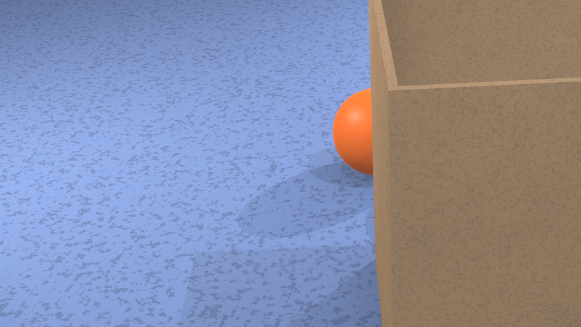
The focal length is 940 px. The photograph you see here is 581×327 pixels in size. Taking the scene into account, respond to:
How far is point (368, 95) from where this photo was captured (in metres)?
0.798

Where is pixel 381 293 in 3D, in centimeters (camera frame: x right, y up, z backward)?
(5.9, -8.4, -61.0)

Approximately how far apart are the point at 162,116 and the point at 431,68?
1.328ft

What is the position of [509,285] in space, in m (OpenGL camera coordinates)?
(0.110, -0.061, -0.474)

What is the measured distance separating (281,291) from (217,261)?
66mm

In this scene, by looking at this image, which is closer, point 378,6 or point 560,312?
point 560,312

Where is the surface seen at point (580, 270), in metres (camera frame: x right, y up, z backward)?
(0.144, -0.053, -0.469)

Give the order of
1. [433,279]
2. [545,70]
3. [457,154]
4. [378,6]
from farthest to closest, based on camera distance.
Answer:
[545,70]
[378,6]
[433,279]
[457,154]

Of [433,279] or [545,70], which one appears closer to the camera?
[433,279]

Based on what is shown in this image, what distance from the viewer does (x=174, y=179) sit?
84.0 cm

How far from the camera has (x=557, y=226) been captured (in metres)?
0.457

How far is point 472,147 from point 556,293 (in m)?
0.096

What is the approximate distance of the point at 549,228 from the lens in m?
0.458

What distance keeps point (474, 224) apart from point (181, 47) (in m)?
0.747

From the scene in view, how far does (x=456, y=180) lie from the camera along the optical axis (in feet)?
1.468

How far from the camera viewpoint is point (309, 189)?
31.81 inches

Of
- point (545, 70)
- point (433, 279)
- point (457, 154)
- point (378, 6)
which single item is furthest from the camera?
point (545, 70)

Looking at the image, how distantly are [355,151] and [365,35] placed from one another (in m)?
0.388

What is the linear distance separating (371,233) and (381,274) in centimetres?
13.1

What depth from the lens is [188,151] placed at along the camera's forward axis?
2.915 ft

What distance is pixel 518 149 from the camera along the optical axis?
43.9 cm

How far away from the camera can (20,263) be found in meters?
0.731
